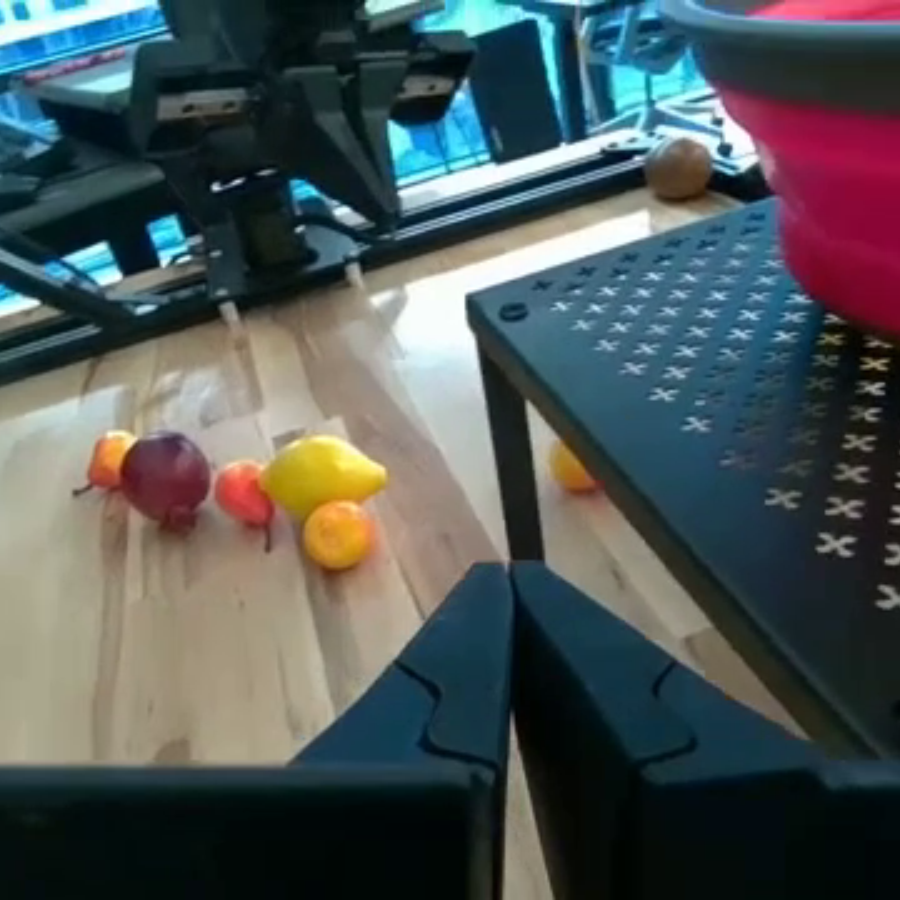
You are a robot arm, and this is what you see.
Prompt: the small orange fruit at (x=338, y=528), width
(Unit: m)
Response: About 0.033 m across.

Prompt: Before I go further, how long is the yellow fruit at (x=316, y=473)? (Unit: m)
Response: It's about 0.054 m long.

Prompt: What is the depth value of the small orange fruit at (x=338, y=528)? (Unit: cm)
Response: Around 37.6 cm.

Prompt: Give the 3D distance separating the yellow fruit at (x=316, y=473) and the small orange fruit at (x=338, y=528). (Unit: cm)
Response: Just about 3.5 cm.

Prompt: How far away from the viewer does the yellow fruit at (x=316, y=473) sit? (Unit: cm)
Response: It's roughly 39.7 cm from the lens.

